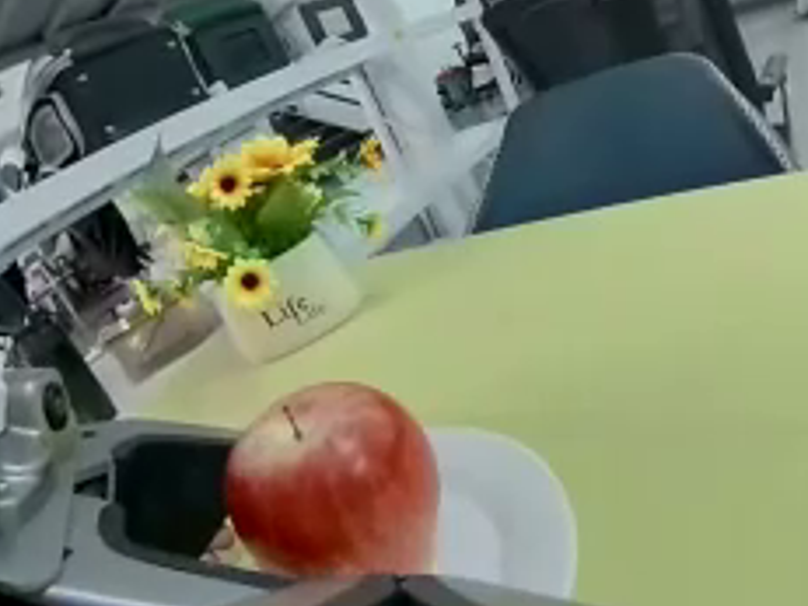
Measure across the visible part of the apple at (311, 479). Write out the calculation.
Physical size ≈ 7.8 cm
Endpoints: (222, 479), (438, 479)
Size in the image = 438 − 222 = 216 px
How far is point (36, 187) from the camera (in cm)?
66.5
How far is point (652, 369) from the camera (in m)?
0.243
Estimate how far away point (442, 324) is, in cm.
37.6
